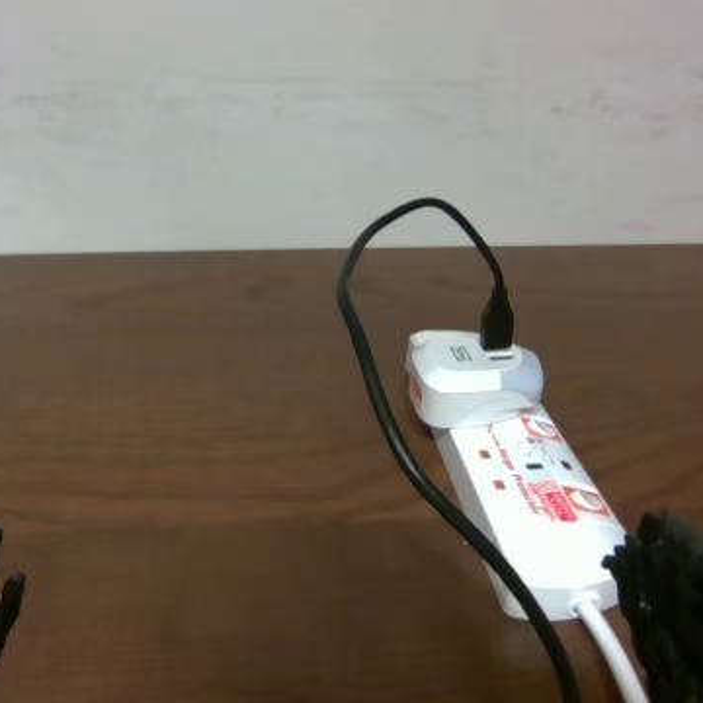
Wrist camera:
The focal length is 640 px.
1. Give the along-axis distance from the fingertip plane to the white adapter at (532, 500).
170 millimeters.
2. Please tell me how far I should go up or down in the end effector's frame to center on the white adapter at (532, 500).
Down by 118 millimeters.
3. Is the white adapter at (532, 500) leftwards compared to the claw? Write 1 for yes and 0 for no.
0
